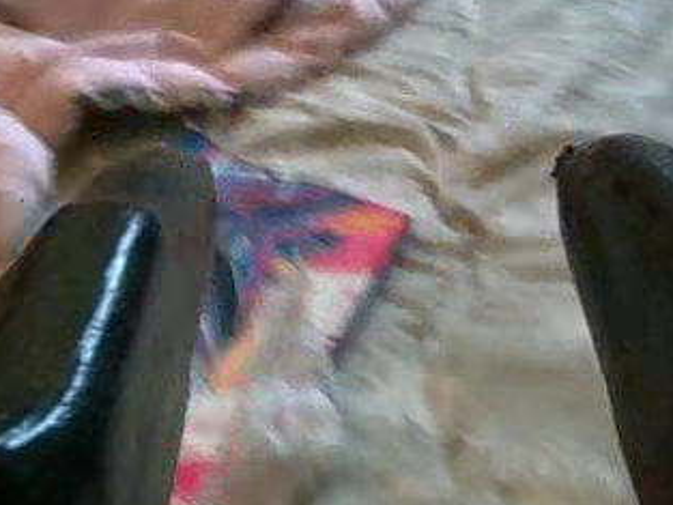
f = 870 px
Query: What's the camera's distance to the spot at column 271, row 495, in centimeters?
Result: About 35.2 cm
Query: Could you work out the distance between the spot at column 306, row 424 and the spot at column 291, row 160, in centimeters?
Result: About 20.2 cm
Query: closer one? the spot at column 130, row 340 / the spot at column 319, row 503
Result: The spot at column 130, row 340
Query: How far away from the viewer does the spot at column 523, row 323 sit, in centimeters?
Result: About 44.8 cm
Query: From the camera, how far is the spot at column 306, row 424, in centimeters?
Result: About 37.0 cm
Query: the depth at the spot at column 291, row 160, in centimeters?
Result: About 52.5 cm
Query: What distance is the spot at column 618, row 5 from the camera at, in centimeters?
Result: About 69.2 cm
